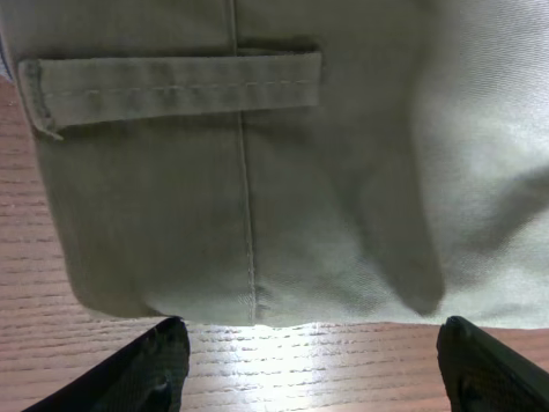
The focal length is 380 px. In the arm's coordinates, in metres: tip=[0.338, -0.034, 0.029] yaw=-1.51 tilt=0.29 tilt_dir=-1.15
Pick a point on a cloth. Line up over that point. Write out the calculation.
Cloth: pixel (274, 210)
Spot straight below the gripper: (285, 272)
Gap right in the image ≈ -0.002 m
Gap up in the image ≈ 0.022 m
Image right, in the arm's axes = (cos(yaw), sin(yaw)) = (cos(-1.51), sin(-1.51)) = (0.061, -0.998)
Image up, in the arm's axes = (-sin(yaw), cos(yaw)) = (0.998, 0.061)
Move = gap right * image right + gap up * image up = -0.002 * (0.061, -0.998) + 0.022 * (0.998, 0.061) = (0.022, 0.003) m
Target = tip + move = (0.338, -0.034) + (0.022, 0.003) = (0.360, -0.031) m
Length of the move = sqrt(0.022^2 + 0.003^2) = 0.022 m
Lined up before moving (within 0.02 m)? 0.022 >= 0.02, so no
